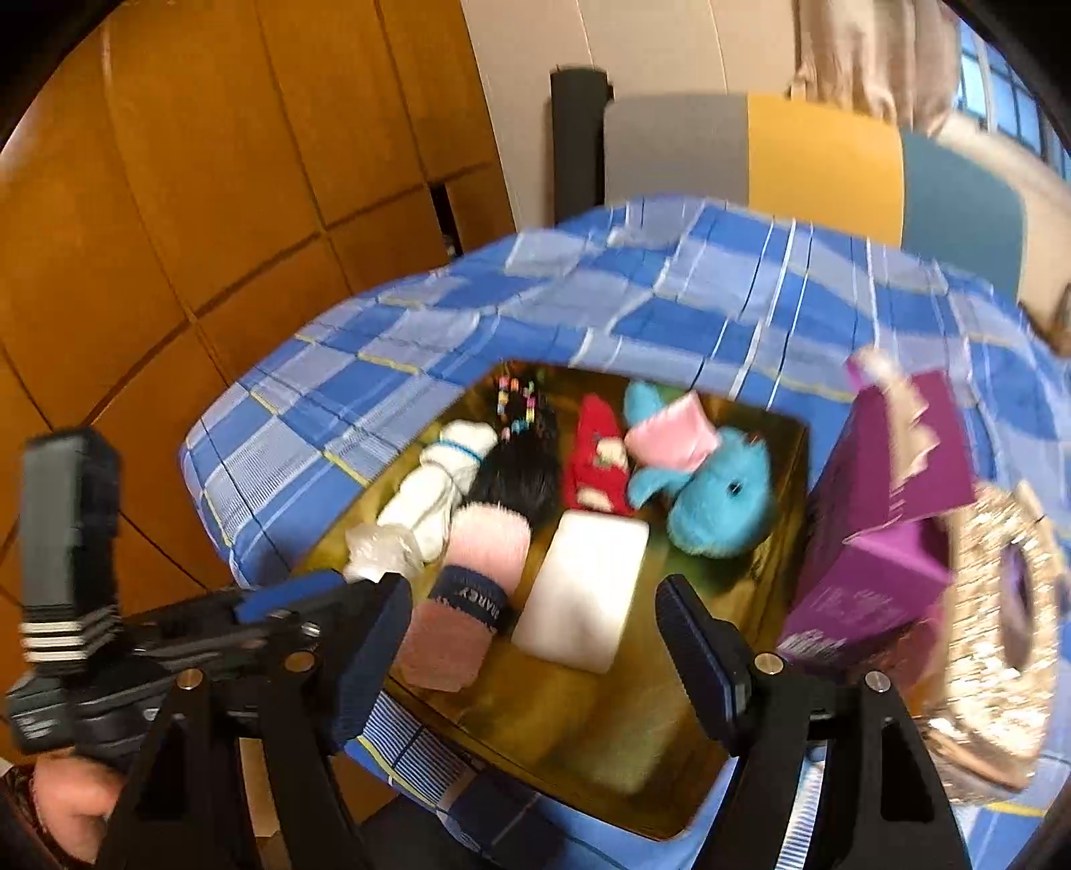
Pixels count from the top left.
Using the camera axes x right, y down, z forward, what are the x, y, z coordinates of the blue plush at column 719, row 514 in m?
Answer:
(0.104, 0.026, 0.210)
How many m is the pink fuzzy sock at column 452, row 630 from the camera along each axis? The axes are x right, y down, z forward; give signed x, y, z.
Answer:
(-0.044, 0.089, 0.212)
